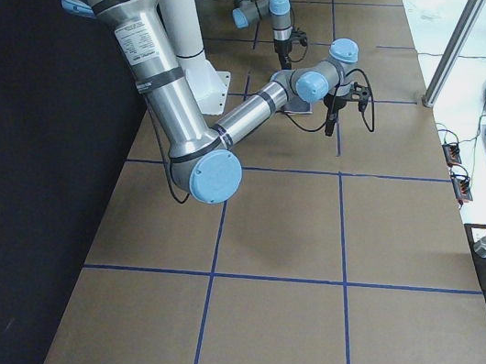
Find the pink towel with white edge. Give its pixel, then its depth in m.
(294, 100), 0.971 m
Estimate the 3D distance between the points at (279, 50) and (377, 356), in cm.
114.8
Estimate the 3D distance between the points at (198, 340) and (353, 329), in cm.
42.4
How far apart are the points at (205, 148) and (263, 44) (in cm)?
119.5
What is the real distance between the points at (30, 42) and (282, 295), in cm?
93.7
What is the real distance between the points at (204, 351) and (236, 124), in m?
0.610
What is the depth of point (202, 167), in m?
0.667
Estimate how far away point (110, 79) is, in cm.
126.4
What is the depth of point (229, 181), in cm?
71.7
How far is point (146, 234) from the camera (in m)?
1.097
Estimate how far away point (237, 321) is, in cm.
94.6
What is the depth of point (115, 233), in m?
1.096
